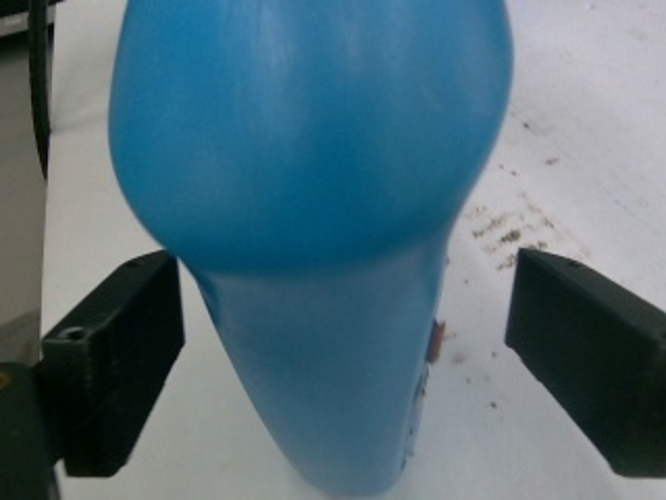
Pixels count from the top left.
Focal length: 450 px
camera range gap the spot at (x=88, y=157) over the spot at (x=535, y=305) (centimeters)	20.1
sensor-to-spot at (x=1, y=117) distance (centimeters)	145.7
the spot at (x=565, y=73) range from camera (centimeters)	30.2
the spot at (x=252, y=476) z-depth (centimeters)	17.4
